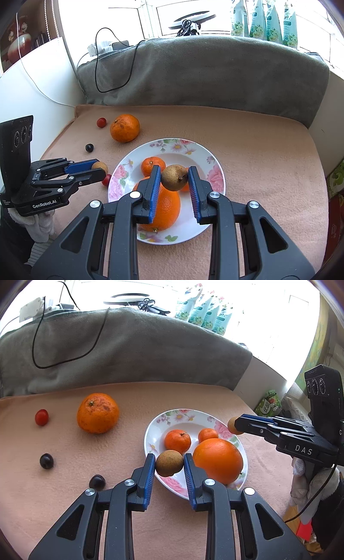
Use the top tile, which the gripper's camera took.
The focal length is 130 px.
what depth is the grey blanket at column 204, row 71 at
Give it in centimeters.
25.5 cm
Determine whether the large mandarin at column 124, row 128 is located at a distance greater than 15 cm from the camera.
Yes
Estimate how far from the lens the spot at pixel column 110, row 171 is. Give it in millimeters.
251 mm
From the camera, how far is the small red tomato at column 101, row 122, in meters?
0.367 m
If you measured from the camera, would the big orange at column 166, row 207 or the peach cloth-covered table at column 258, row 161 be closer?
The big orange
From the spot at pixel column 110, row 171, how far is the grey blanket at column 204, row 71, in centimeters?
29.1 cm
